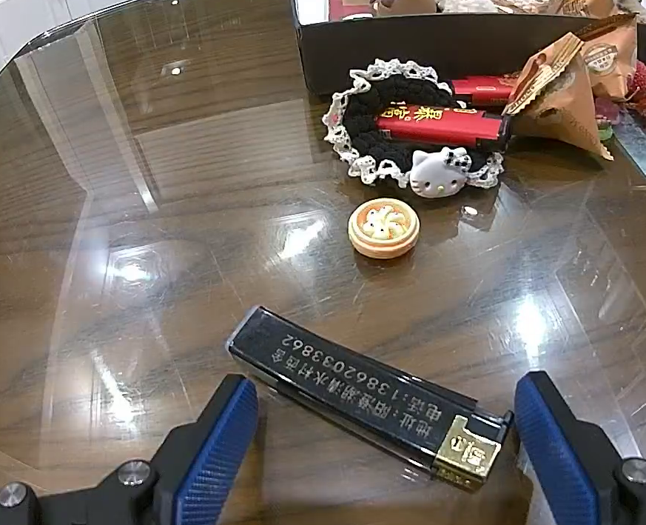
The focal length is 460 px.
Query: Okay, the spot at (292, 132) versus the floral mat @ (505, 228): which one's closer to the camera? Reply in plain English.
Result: I can't spot any floral mat.
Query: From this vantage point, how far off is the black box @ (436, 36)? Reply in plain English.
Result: About 198 mm from the camera.
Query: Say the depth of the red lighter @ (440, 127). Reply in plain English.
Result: Approximately 169 mm.
